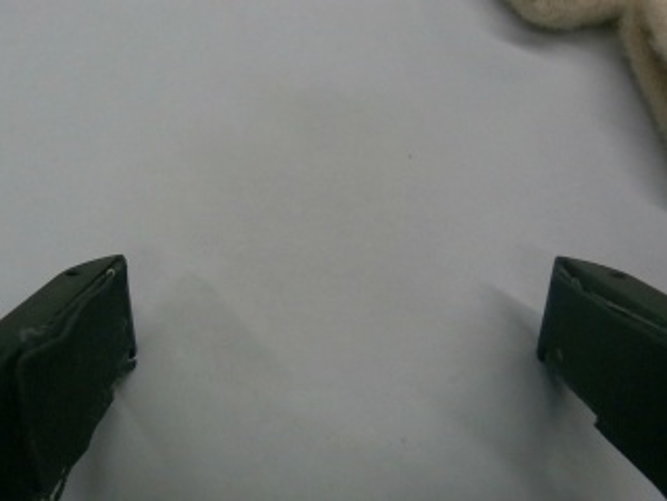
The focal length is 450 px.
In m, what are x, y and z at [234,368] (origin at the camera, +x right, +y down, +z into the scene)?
(-0.021, 0.025, 0.096)

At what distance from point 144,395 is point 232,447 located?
0.021 meters

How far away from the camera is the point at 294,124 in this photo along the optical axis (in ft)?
0.422

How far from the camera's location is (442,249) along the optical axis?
0.113 metres

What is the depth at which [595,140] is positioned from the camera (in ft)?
0.438

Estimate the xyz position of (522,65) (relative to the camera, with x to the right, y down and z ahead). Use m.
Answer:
(0.059, -0.058, 0.146)

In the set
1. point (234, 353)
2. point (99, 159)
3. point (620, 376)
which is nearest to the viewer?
point (620, 376)

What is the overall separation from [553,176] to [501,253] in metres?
0.030

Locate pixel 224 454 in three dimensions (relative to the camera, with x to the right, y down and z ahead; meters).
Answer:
(-0.022, 0.040, 0.088)

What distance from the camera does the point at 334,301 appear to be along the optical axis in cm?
10.5

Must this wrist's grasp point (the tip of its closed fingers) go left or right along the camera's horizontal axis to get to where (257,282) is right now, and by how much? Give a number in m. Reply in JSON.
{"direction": "left", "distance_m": 0.018}

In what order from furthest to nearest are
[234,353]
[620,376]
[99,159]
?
[99,159]
[234,353]
[620,376]

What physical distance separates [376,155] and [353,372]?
0.195ft

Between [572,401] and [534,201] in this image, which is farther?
[534,201]

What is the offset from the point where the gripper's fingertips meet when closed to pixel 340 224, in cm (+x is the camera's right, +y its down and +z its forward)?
(0.2, -1.3, 0.2)

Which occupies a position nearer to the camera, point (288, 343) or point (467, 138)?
point (288, 343)

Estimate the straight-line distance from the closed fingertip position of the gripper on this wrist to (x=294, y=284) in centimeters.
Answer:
1.1

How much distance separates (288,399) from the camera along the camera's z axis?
9.4 cm

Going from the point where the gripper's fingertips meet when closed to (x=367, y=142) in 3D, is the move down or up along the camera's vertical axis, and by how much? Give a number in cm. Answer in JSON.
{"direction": "up", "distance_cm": 3.6}

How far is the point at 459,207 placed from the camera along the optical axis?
0.119 meters

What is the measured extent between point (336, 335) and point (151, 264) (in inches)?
1.86

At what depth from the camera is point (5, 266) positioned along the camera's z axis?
102mm

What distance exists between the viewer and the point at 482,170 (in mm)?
126

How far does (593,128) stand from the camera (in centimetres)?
13.6

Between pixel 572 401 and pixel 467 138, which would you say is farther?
pixel 467 138
